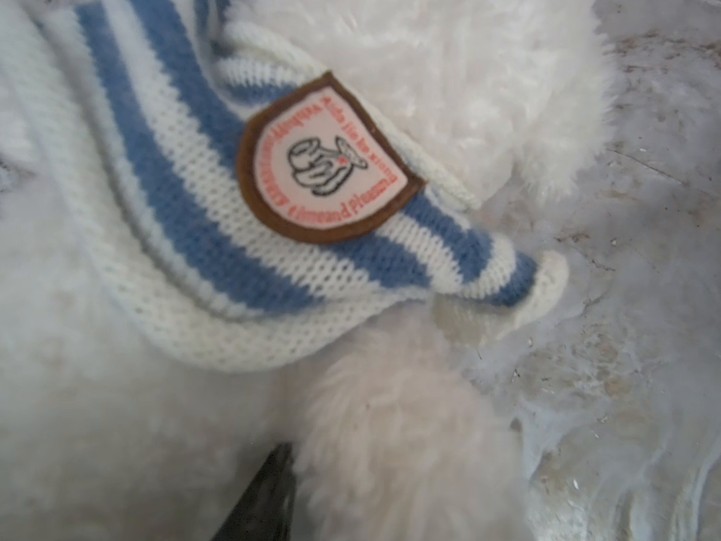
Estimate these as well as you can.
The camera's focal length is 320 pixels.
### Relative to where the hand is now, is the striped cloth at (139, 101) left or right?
Left

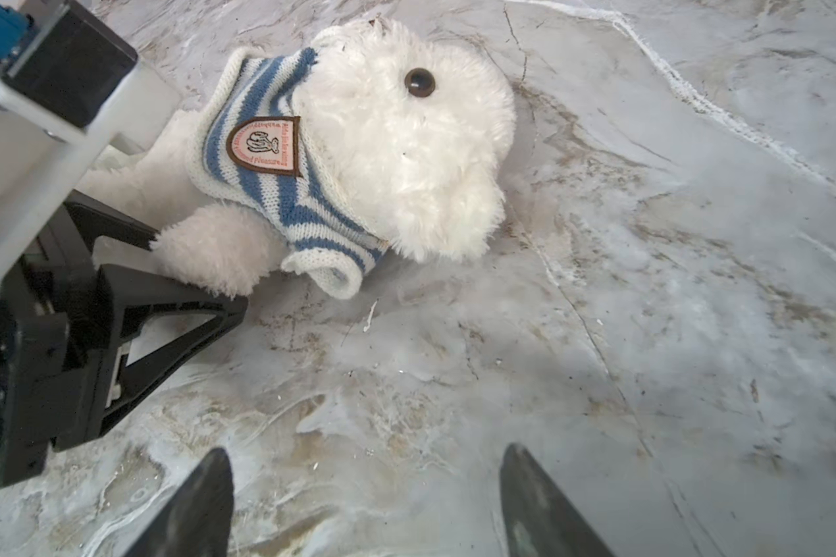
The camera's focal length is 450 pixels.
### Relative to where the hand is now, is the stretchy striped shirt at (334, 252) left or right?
Left

